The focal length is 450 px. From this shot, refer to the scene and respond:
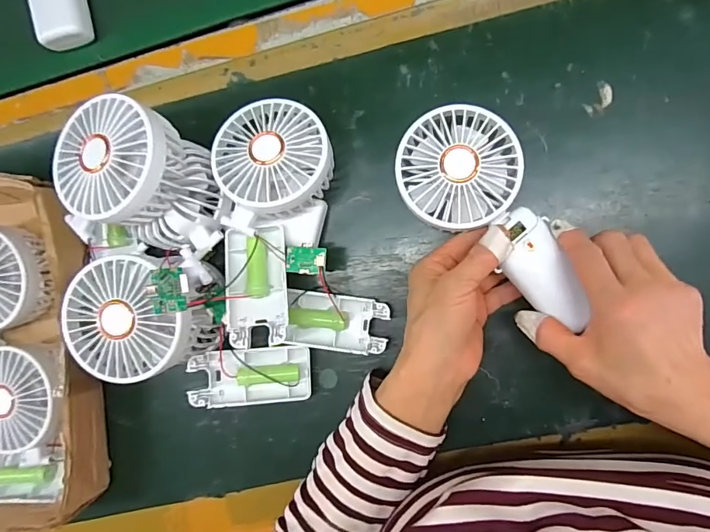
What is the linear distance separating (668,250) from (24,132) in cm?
56.7

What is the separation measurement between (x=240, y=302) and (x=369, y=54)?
0.739 ft

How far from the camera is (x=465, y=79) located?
1.166 feet

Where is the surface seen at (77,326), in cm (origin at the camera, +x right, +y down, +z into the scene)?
(-19.8, 4.4, 34.2)

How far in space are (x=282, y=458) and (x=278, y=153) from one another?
0.826 feet

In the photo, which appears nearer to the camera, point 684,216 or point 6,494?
point 684,216

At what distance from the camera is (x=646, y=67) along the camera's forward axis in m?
0.329

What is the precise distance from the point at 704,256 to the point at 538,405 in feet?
0.560

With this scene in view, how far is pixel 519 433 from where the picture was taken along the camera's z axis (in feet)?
1.147

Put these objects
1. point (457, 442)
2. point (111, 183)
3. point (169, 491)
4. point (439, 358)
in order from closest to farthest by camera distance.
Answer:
point (439, 358) < point (111, 183) < point (457, 442) < point (169, 491)

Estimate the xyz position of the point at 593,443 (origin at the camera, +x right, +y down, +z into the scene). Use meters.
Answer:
(0.188, 0.140, 0.339)

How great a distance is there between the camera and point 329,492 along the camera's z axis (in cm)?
31.7

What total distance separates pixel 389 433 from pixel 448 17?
1.046ft

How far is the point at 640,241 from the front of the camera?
278mm

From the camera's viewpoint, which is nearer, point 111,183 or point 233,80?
point 111,183

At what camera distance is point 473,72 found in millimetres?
354

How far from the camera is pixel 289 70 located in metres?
0.383

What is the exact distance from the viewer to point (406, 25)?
1.182ft

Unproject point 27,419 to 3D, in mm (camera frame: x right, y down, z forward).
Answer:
(-271, 128, 400)

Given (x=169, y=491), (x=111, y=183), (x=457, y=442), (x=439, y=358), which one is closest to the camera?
(x=439, y=358)

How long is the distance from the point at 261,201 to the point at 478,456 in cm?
25.9

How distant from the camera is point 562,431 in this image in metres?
0.344
